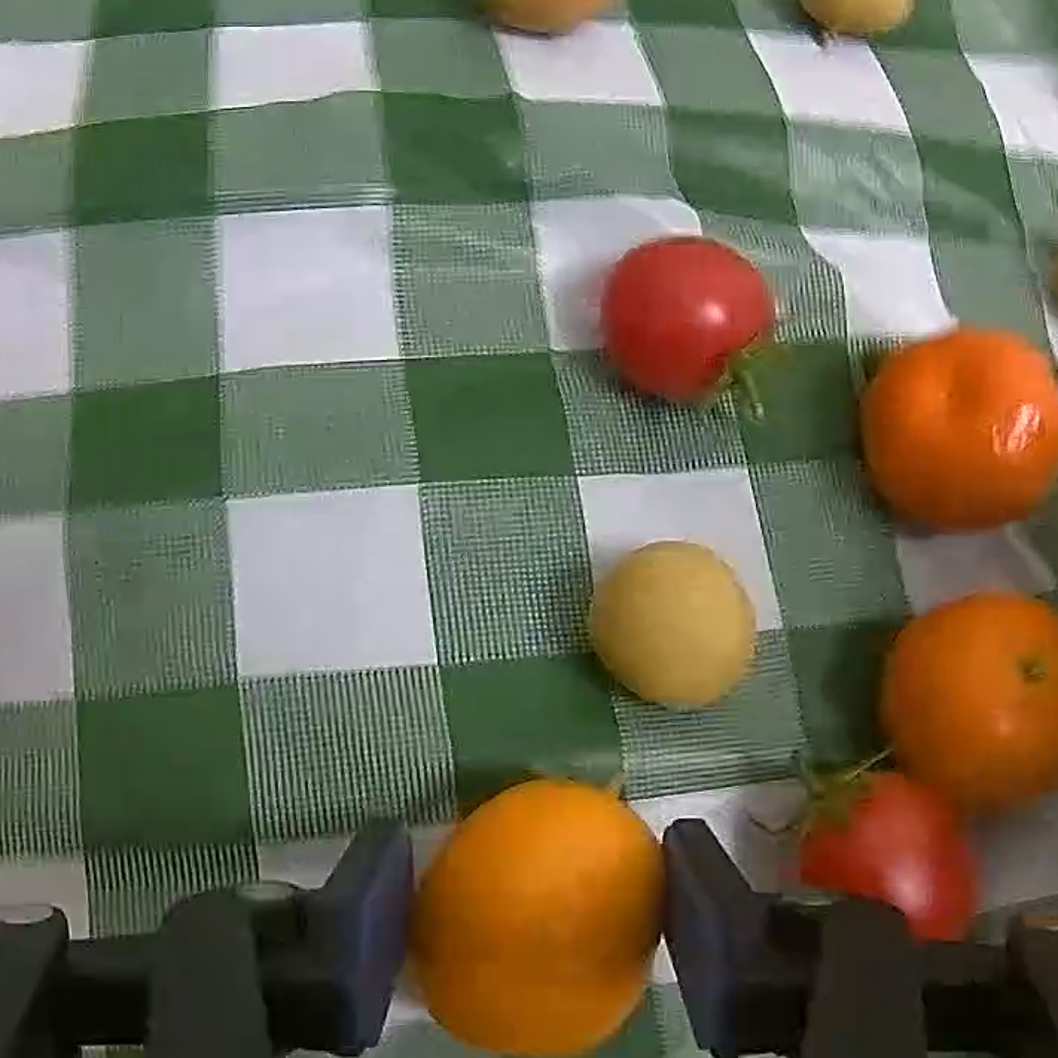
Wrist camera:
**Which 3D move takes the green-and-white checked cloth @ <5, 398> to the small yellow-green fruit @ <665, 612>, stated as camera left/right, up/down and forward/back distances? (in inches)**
right by 4.5, down by 1.5, back by 0.3

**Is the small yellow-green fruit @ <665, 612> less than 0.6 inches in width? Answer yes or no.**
no

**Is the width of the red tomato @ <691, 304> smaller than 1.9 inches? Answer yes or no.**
yes

